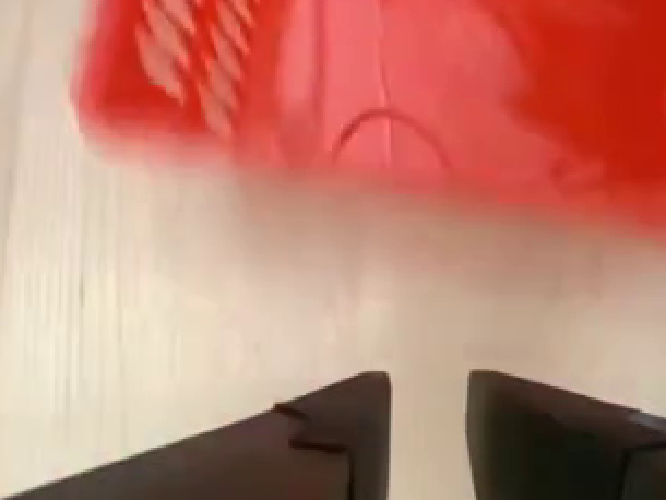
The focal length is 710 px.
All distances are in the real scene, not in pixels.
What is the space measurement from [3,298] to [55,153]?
0.134ft

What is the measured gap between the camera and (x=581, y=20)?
18.5 cm

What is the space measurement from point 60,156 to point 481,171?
4.42 inches

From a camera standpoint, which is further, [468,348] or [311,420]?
[468,348]

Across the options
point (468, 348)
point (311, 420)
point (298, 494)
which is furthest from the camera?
point (468, 348)

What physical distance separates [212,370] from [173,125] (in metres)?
0.07

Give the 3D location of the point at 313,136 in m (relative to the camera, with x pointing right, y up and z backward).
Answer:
(-0.005, 0.030, -0.188)

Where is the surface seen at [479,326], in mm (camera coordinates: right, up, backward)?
(37, -19, -176)

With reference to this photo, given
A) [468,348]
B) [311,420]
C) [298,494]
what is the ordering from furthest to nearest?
[468,348]
[311,420]
[298,494]

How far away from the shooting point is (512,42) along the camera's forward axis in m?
0.19

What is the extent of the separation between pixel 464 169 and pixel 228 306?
0.231ft

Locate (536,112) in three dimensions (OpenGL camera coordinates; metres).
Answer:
(0.053, 0.035, -0.183)

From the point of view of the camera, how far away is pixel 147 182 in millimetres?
191

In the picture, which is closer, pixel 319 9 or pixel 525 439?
pixel 525 439

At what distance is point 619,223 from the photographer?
0.579 ft

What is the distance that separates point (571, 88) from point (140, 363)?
132 mm

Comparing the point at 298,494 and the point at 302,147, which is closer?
the point at 298,494

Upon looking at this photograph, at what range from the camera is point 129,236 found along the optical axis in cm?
18.9

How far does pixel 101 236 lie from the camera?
19.0 centimetres

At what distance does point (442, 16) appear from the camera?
0.622ft

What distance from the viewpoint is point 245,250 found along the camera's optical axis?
185mm

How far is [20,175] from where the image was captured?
19.5 cm
